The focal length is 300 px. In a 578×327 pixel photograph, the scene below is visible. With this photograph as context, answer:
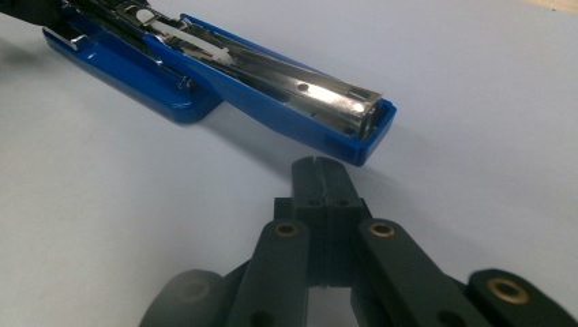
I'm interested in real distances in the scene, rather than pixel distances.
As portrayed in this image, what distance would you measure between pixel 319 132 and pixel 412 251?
0.171ft

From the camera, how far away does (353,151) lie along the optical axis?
0.097 m

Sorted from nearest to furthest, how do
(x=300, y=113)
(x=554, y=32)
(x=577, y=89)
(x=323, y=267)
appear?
(x=323, y=267) → (x=300, y=113) → (x=577, y=89) → (x=554, y=32)

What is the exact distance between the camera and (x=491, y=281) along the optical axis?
5.4cm

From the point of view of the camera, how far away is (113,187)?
12.6 cm

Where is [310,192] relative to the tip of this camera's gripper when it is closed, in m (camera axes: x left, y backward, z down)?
(0.003, 0.033, 0.001)

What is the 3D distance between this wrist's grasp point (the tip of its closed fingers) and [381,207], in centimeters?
3.1

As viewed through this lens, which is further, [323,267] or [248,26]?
[248,26]

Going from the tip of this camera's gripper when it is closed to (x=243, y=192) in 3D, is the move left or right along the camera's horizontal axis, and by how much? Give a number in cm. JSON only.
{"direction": "left", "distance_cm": 2.8}

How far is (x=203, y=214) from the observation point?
4.67 inches

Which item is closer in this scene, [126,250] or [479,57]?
[126,250]

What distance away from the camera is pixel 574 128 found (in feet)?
0.457

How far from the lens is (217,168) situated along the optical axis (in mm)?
131

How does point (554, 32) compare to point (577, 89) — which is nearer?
point (577, 89)

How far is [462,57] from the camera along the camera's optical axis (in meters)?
0.171

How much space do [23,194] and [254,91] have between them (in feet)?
0.355

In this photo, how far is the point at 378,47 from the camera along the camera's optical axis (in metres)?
0.178

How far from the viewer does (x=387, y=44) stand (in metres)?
0.179

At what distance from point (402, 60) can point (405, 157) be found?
0.228 ft

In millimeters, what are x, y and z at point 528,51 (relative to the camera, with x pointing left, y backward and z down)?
(-141, -173, -66)

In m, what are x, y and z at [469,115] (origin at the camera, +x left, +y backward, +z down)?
(-0.090, -0.146, -0.024)

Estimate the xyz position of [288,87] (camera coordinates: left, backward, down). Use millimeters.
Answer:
(0, -107, -27)

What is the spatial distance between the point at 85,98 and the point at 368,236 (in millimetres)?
164

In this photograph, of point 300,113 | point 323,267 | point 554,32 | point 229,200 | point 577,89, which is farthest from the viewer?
point 554,32

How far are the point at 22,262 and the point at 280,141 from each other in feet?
0.360

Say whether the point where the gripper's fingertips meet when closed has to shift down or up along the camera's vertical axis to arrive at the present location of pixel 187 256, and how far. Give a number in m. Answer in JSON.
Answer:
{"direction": "down", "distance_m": 0.028}

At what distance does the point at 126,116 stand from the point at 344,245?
13.0 centimetres
